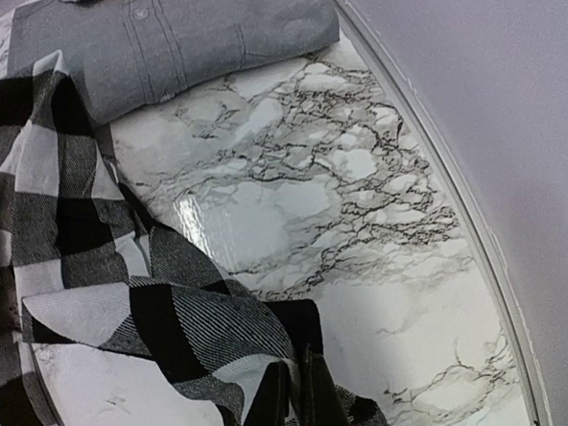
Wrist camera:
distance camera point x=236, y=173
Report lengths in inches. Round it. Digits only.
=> 8
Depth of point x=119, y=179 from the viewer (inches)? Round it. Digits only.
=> 8
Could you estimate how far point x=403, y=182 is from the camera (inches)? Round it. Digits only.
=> 8
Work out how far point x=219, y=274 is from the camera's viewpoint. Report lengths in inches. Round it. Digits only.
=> 7
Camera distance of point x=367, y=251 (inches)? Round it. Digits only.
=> 8
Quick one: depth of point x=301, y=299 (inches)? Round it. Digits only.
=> 7
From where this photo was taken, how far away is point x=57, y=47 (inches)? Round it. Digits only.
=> 8
